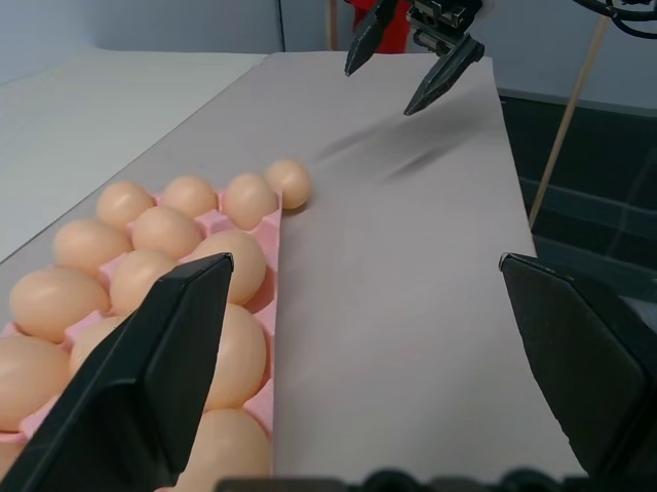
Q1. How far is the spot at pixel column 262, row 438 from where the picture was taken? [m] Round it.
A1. 0.15 metres

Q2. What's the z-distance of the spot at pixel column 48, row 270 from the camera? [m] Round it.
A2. 0.20 metres

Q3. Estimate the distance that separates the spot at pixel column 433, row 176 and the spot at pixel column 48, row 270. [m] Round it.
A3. 0.30 metres

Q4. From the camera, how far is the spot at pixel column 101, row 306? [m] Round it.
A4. 0.21 metres

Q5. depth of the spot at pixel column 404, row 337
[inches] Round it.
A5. 9 inches

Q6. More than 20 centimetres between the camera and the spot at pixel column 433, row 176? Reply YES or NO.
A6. YES

